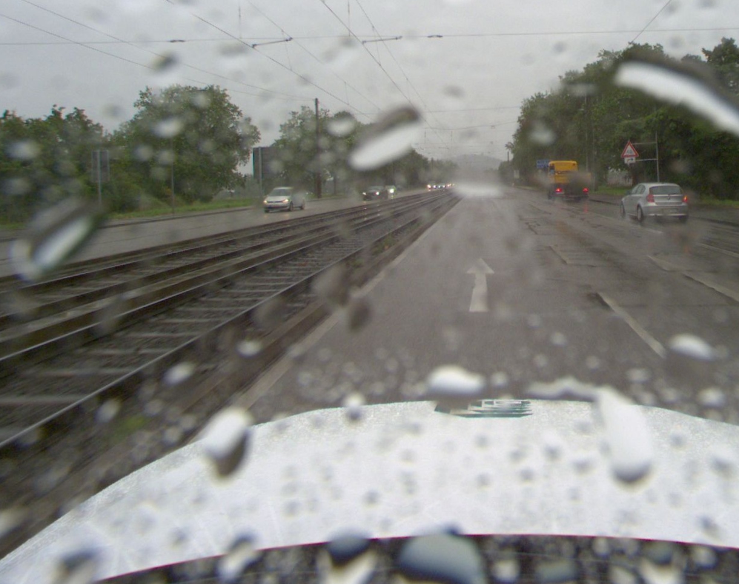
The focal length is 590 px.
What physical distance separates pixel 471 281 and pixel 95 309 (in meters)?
4.97

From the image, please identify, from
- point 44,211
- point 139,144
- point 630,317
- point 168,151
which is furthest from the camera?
point 139,144

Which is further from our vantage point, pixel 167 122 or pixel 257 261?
pixel 167 122

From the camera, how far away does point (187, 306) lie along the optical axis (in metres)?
8.98

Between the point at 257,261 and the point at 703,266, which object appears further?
the point at 257,261

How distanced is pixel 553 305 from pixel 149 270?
920 cm

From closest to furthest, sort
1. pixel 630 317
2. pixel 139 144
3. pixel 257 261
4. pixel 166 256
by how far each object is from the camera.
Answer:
pixel 630 317 < pixel 257 261 < pixel 166 256 < pixel 139 144

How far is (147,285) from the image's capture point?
36.4 ft

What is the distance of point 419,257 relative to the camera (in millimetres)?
11743

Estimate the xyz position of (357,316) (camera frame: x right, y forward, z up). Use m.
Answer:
(-0.08, 7.06, -0.25)

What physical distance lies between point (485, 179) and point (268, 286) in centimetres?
4680

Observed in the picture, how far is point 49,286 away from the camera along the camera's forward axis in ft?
37.5

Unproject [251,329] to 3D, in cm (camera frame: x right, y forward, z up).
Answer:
(-125, 711, -36)

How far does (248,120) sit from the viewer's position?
80.8 metres

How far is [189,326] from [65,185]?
1175 inches

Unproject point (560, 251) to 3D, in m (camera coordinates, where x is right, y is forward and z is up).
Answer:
(3.96, 11.71, 0.78)

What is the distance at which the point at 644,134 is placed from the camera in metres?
35.9

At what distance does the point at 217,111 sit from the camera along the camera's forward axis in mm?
78503

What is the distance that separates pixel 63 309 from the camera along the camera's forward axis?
364 inches

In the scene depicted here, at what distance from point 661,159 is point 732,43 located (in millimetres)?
16169

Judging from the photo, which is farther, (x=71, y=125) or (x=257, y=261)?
(x=71, y=125)

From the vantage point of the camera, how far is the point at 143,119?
7754cm

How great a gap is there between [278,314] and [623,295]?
4365 millimetres
